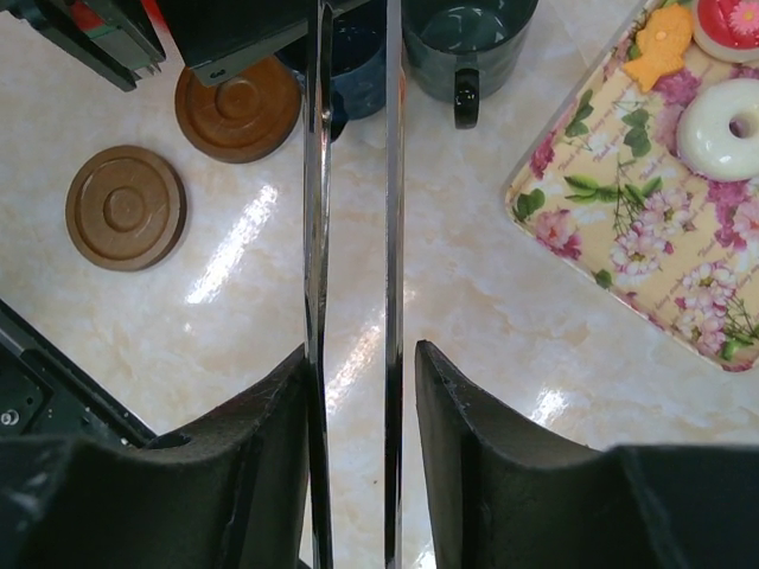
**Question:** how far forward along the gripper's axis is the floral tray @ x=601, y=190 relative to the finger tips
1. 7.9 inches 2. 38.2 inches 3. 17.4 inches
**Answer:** 1

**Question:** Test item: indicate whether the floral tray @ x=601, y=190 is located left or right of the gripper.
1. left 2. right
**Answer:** 2

